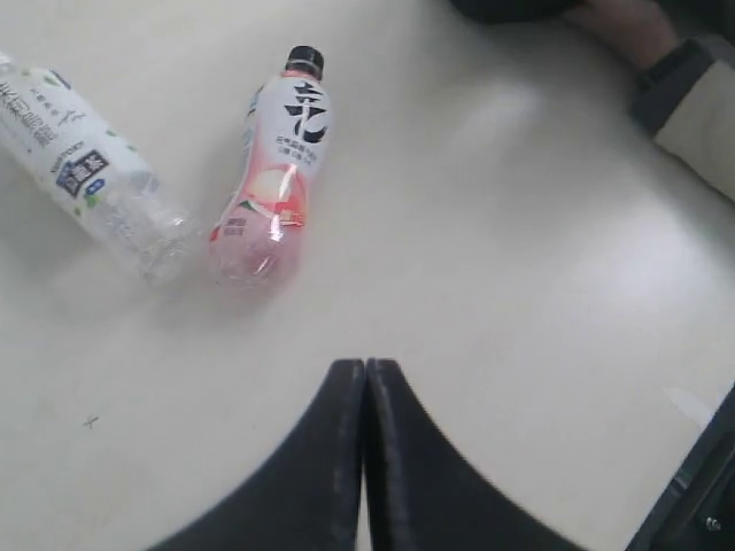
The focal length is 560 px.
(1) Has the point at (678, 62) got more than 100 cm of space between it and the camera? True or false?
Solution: False
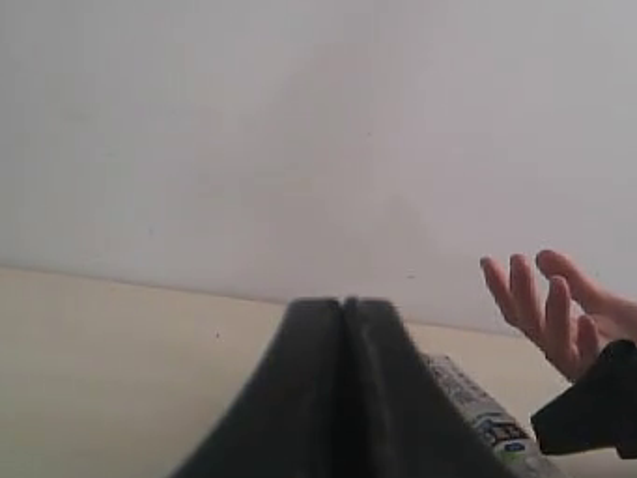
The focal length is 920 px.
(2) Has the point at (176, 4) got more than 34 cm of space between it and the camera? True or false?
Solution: True
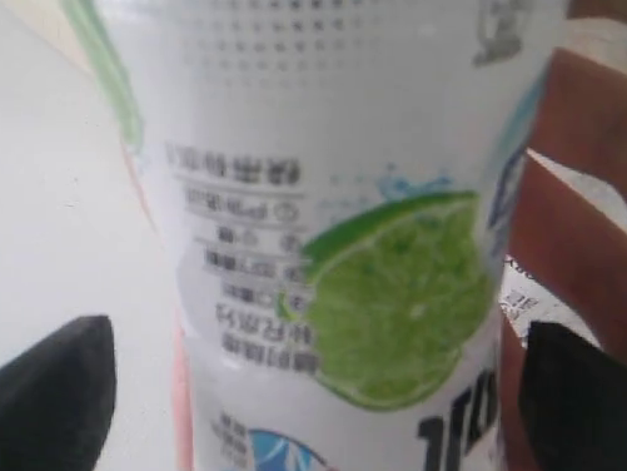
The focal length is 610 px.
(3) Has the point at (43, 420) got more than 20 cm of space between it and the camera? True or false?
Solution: False
